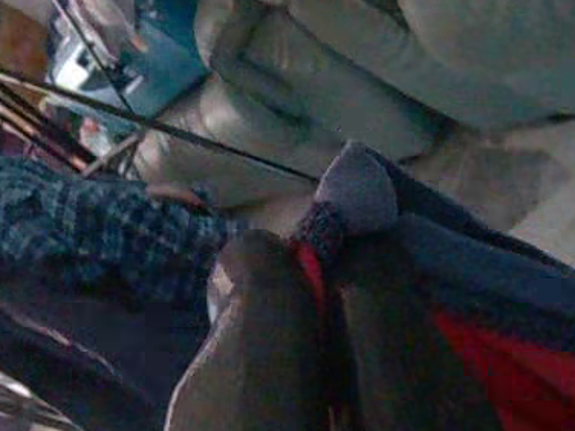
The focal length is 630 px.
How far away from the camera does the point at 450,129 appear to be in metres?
1.105

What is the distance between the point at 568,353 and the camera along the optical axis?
9.0 cm

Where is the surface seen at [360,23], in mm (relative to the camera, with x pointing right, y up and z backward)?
(95, 255, -823)

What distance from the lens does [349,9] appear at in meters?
0.803

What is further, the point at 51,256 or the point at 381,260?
the point at 51,256

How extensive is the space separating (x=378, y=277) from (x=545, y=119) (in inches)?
38.36

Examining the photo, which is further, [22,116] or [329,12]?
[22,116]

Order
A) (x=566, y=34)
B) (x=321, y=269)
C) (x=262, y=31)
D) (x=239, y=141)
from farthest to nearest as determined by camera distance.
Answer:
1. (x=239, y=141)
2. (x=262, y=31)
3. (x=566, y=34)
4. (x=321, y=269)

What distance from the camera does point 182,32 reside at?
39.97 inches

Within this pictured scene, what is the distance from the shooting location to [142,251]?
0.463 meters

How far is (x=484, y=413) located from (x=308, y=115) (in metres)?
1.047

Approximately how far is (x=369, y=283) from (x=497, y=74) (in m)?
0.759

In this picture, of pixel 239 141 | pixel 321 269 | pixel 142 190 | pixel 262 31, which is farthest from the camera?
pixel 239 141

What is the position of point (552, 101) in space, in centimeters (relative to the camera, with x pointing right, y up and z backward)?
(34.6, 14.9, -81.4)

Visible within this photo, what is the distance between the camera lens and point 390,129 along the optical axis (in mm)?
1036

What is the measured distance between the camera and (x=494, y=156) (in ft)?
3.282

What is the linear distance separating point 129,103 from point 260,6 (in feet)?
1.634

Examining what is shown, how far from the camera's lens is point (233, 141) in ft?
3.767

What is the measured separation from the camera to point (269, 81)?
3.375 ft

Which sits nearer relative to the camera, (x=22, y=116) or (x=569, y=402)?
(x=569, y=402)

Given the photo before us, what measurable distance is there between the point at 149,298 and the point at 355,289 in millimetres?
432

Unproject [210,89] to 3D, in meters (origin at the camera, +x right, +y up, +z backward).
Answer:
(-0.140, 0.226, -1.102)
